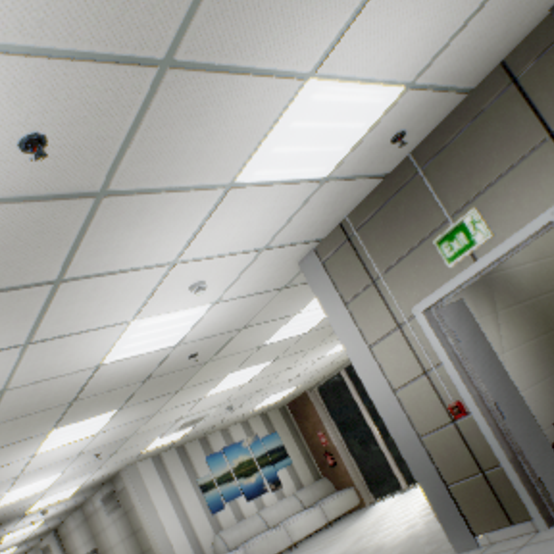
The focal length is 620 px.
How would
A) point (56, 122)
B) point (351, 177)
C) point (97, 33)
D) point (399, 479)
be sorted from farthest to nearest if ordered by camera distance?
1. point (399, 479)
2. point (351, 177)
3. point (56, 122)
4. point (97, 33)

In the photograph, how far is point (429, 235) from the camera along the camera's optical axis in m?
5.41

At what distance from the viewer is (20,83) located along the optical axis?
277 centimetres

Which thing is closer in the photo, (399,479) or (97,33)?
(97,33)

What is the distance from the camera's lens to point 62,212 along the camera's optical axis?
3740mm

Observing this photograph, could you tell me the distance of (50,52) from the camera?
2.73 meters

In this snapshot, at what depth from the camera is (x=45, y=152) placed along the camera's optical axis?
309 centimetres

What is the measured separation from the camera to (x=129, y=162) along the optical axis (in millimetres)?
3639

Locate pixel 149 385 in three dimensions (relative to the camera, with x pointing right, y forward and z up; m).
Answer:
(-1.72, 8.10, -1.49)

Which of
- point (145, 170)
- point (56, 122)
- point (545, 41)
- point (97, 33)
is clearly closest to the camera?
point (97, 33)

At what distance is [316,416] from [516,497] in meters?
10.9

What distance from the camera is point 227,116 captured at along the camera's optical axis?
372cm

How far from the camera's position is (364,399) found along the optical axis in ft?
48.2

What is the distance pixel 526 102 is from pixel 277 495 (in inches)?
484

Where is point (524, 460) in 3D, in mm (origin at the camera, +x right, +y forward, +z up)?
(2111, 5140, -1592)

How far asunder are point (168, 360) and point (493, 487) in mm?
4033

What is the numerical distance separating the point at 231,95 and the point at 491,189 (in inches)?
94.6

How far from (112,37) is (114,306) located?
9.53 ft

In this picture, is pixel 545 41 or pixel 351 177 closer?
pixel 545 41

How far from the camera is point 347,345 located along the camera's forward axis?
6234 mm

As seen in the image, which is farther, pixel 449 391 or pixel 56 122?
pixel 449 391

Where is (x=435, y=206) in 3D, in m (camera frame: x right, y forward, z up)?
(1.34, 5.34, 0.56)

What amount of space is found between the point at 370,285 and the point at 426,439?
1556mm
